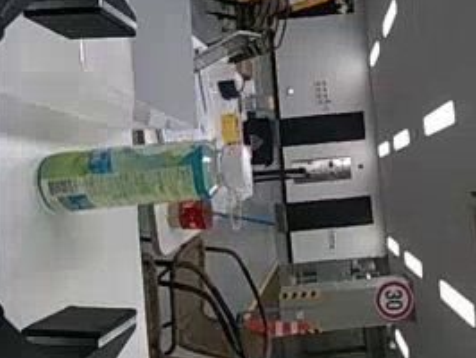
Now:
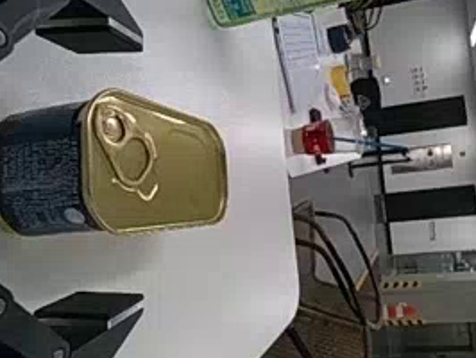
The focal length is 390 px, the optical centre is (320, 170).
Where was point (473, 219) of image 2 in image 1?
[368, 228]
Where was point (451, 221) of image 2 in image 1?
[349, 229]
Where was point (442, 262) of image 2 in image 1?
[340, 267]
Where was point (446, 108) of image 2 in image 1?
[347, 122]
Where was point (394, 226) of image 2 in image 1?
[295, 235]
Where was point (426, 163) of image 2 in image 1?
[327, 174]
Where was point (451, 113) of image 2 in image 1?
[351, 127]
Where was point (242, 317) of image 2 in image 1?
out of view
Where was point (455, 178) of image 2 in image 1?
[353, 189]
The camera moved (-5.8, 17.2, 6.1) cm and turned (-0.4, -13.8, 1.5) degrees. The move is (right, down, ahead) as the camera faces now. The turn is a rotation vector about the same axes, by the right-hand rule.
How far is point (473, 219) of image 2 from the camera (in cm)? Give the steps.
Same point in image 1: (368, 228)
Lens distortion: small
Corrected for the turn = (368, 228) rotated by (0.4, 13.8, -1.5) degrees = (470, 226)
Parallax in y = 226 − 219 = 7 px, too small to triangulate
Depth by eye ≈ 856.9 cm
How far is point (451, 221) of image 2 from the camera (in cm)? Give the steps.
Same point in image 1: (349, 229)
Lens distortion: small
Corrected for the turn = (349, 229) rotated by (0.4, 13.8, -1.5) degrees = (449, 227)
Parallax in y = 227 − 221 = 6 px, too small to triangulate
Depth by eye ≈ 867.6 cm
